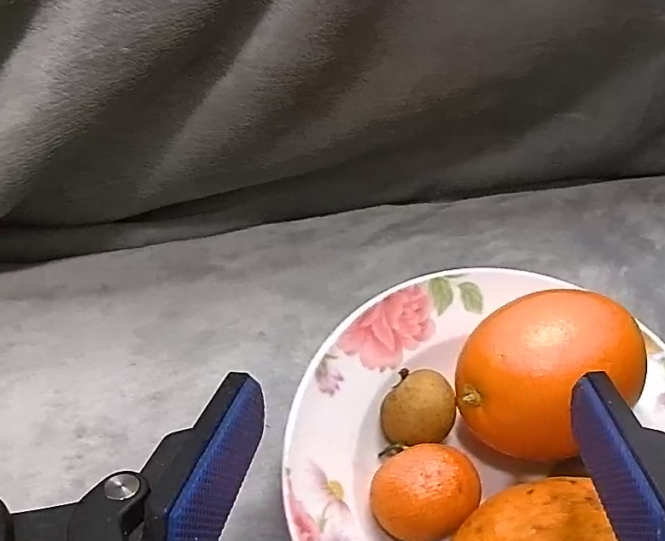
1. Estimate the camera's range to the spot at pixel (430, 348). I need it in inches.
That's 8.4 in.
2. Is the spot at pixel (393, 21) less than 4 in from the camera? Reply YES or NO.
NO
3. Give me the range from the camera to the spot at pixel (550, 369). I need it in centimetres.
Estimated at 15.9 cm.
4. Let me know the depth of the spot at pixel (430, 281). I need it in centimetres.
Around 21.8 cm.
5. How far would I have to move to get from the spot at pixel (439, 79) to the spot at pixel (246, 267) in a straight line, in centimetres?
My estimate is 12.8 cm.
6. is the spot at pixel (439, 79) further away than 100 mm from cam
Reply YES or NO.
YES
